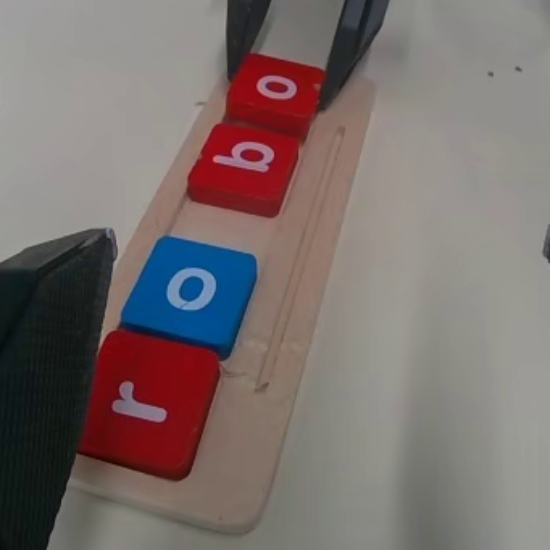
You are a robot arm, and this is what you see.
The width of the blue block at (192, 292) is 32 mm.
